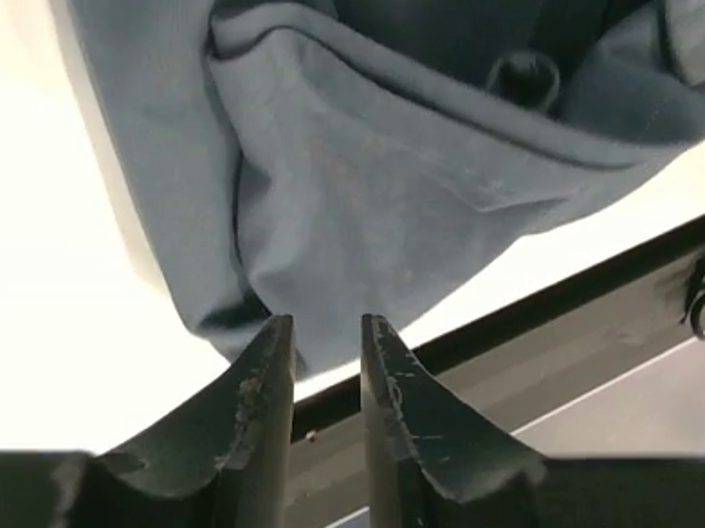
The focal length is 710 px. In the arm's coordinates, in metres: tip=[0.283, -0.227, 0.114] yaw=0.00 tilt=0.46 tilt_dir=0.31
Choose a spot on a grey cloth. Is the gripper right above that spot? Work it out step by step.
Grey cloth: at (392, 42)
Spot straight below the gripper: (193, 112)
Error right in the image ≈ 0.069 m
Error up in the image ≈ 0.006 m
Image right, in the arm's axes = (cos(yaw), sin(yaw)) = (cos(0.00), sin(0.00)) = (1.000, 0.000)
Image up, in the arm's axes = (-sin(yaw), cos(yaw)) = (0.000, 1.000)
Move = error right * image right + error up * image up = 0.069 * (1.000, 0.000) + 0.006 * (0.000, 1.000) = (0.069, 0.006) m
New position = tip + move = (0.283, -0.227) + (0.069, 0.006) = (0.352, -0.221) m
Distance to move = sqrt(0.069^2 + 0.006^2) = 0.069 m
Lined up (within 0.02 m)? 0.069 >= 0.02, so no
